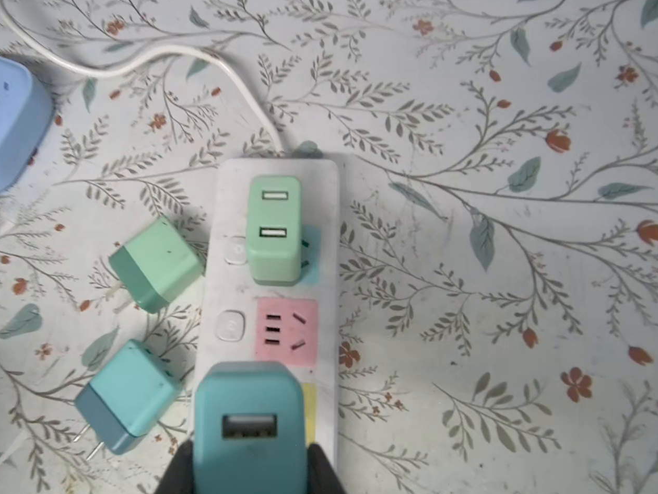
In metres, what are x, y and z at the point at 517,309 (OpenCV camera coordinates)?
(0.110, 0.036, 0.242)

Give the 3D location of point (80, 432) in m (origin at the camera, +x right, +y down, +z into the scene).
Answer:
(-0.152, 0.107, 0.185)

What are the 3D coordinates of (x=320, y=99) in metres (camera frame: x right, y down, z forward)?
(-0.009, -0.106, 0.279)

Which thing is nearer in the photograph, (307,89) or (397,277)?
(397,277)

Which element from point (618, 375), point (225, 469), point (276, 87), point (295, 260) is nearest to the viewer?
point (225, 469)

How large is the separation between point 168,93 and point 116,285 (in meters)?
0.151

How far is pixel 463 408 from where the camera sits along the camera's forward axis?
22.0 cm

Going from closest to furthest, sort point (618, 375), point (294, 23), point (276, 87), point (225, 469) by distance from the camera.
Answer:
1. point (225, 469)
2. point (618, 375)
3. point (276, 87)
4. point (294, 23)

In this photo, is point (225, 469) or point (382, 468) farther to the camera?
point (382, 468)

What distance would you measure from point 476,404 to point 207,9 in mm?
344

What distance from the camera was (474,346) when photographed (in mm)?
232

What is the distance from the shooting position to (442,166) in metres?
0.270

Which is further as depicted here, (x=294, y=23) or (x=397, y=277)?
(x=294, y=23)

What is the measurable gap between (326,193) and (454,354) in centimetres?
11.8

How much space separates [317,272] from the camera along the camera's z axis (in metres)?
0.204

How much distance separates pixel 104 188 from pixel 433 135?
9.59 inches

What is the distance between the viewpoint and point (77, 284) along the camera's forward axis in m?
0.212

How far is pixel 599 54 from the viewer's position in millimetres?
312

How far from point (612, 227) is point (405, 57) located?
0.176 metres

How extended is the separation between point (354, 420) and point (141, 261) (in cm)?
15.5

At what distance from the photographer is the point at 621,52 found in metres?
0.314

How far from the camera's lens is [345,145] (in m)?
0.268

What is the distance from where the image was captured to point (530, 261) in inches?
9.98
